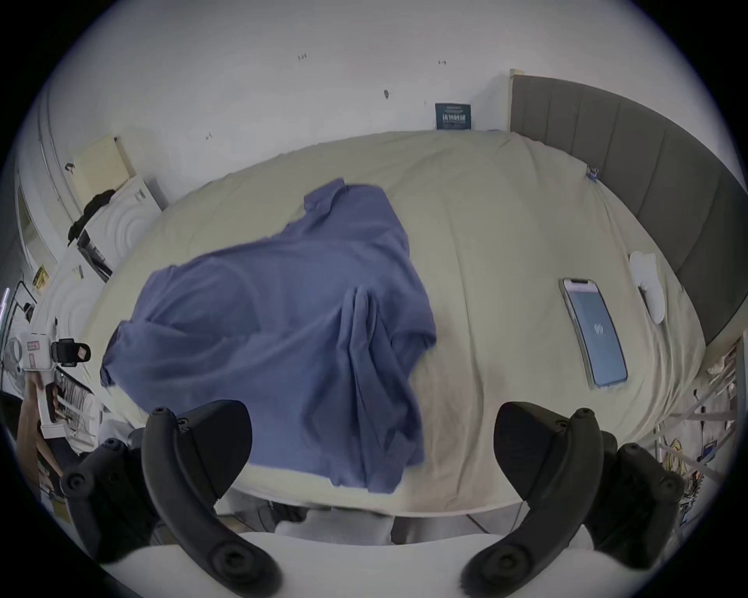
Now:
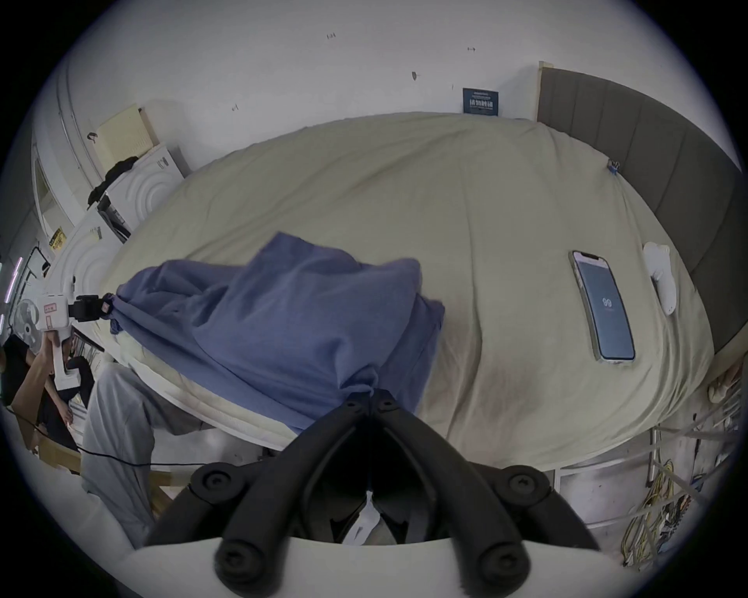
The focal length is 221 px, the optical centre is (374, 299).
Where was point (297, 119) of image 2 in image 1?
[272, 146]
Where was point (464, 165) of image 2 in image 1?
[447, 193]
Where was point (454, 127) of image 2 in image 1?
[432, 148]
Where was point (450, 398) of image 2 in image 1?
[458, 452]
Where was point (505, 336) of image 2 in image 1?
[506, 384]
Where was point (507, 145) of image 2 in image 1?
[487, 164]
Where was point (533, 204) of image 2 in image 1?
[521, 232]
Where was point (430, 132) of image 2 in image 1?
[408, 156]
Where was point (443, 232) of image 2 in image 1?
[435, 277]
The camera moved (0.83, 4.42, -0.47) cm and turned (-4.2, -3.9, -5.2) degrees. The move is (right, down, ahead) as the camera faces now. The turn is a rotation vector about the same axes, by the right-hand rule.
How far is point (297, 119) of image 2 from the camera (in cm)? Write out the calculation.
Match in image 1: (272, 146)
Lens distortion: too large to triangulate
Depth ~ 86.3 cm
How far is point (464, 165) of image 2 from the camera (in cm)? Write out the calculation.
Match in image 1: (447, 193)
Lens distortion: too large to triangulate
Depth ~ 33.8 cm
